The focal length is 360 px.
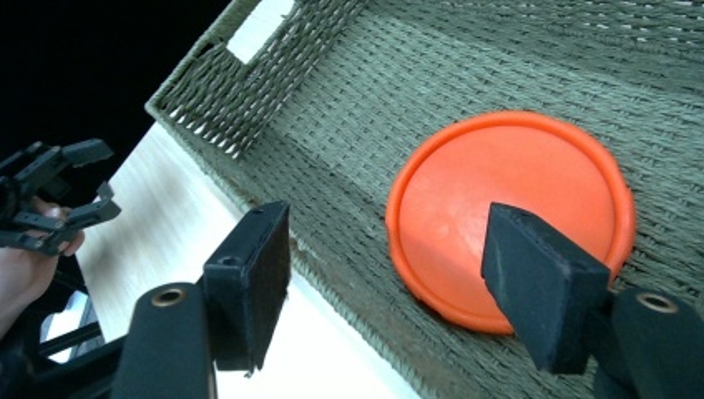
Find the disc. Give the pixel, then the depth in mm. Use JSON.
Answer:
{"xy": [474, 198], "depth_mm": 248}

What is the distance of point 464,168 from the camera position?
258 mm

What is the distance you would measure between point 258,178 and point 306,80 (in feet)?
0.40

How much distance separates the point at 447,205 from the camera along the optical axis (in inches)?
10.01

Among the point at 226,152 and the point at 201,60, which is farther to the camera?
the point at 226,152

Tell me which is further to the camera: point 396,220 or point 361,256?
point 361,256

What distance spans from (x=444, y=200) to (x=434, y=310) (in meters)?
0.08

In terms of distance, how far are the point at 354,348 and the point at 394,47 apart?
28.4 cm

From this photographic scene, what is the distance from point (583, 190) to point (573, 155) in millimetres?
24

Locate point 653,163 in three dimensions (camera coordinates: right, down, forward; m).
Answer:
(0.188, -0.022, 0.223)

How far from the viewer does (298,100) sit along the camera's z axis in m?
0.40

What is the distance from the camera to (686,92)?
22.9 centimetres

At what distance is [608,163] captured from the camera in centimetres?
21.5

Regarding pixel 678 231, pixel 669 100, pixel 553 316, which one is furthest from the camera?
pixel 669 100

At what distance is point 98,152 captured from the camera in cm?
40.4

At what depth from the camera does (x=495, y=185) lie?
0.802 feet

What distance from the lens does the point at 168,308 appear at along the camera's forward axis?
6.5 centimetres

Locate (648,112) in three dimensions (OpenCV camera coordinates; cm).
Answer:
(19.4, -5.7, 23.4)
